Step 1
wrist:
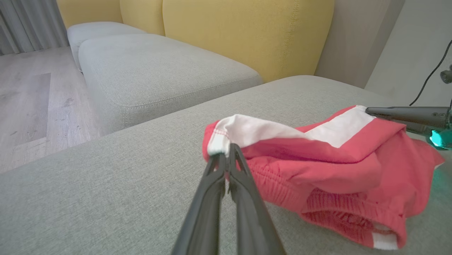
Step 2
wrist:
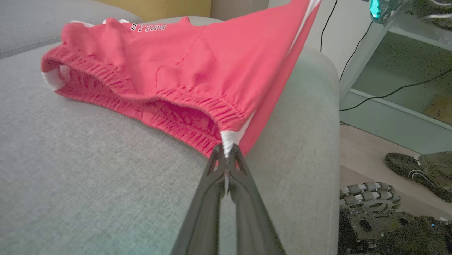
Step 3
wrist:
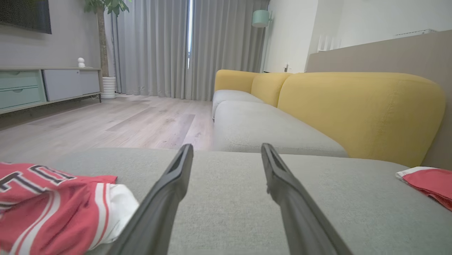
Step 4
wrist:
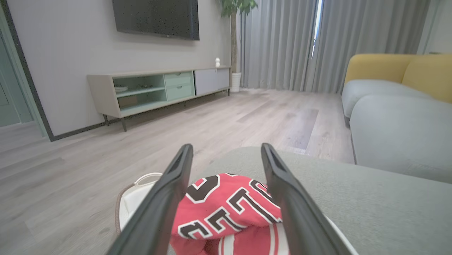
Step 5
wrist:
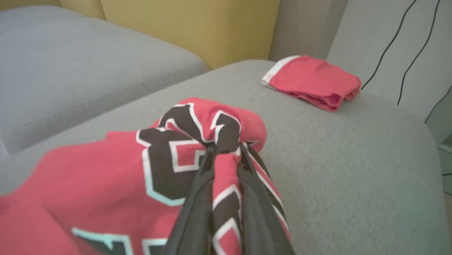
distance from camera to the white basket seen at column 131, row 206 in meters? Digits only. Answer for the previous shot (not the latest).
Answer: 0.63
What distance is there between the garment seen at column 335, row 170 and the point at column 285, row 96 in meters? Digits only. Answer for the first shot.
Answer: 0.31
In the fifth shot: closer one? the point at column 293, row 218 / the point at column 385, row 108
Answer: point at column 293, row 218
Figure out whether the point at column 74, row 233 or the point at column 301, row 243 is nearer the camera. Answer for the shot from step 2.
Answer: point at column 74, row 233
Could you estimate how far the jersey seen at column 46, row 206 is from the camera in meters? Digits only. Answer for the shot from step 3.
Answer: 0.19
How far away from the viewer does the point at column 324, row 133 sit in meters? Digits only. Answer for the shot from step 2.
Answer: 0.20
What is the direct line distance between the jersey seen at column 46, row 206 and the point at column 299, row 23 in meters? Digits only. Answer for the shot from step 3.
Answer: 2.53
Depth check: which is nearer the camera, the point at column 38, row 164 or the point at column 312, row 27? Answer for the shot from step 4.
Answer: point at column 38, row 164
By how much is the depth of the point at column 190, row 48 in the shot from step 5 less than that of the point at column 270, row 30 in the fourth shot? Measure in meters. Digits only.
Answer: 2.64
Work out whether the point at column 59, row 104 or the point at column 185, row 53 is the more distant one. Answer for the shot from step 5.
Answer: point at column 185, row 53
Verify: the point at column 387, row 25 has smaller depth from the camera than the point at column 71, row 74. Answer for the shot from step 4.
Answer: Nope.
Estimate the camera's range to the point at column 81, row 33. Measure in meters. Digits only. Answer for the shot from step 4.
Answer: 1.40
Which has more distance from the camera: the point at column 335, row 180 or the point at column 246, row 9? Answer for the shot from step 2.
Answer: point at column 246, row 9
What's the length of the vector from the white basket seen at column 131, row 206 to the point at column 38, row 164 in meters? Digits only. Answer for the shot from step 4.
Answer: 0.98
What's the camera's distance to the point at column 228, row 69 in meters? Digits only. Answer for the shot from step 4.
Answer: 2.83
